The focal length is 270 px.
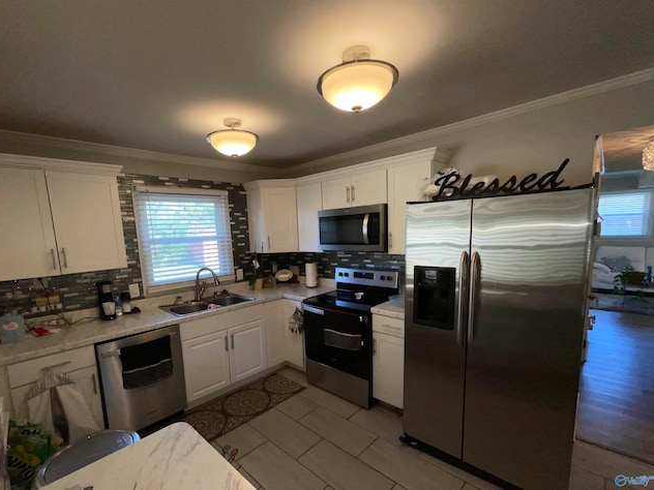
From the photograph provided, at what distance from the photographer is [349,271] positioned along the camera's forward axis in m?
3.10

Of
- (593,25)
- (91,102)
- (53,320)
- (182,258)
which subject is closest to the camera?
(593,25)

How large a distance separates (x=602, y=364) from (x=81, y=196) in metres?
5.60

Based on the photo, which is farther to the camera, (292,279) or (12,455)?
(292,279)

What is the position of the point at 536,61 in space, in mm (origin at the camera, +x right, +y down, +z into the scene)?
(1114, -978, 1465)

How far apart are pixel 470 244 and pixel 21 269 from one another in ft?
10.1

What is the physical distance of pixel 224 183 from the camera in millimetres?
3354

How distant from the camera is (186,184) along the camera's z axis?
9.97 ft

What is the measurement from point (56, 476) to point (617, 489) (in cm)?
298

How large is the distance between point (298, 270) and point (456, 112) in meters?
2.57

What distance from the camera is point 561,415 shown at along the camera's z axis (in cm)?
146

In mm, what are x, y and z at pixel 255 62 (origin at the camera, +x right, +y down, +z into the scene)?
(-365, -925, 1387)

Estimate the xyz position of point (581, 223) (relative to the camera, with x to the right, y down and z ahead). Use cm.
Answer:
(127, -11, 137)

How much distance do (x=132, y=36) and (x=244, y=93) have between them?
620 millimetres

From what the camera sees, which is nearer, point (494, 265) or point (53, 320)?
point (494, 265)

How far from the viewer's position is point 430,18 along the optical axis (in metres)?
1.13

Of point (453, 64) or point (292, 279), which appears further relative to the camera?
point (292, 279)

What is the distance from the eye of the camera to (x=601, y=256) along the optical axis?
622cm

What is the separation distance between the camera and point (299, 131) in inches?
95.5

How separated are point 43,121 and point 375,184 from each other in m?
2.55

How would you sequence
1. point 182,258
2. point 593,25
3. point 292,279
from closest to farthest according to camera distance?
point 593,25
point 182,258
point 292,279

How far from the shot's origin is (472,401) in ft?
5.68

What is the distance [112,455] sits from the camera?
919 millimetres
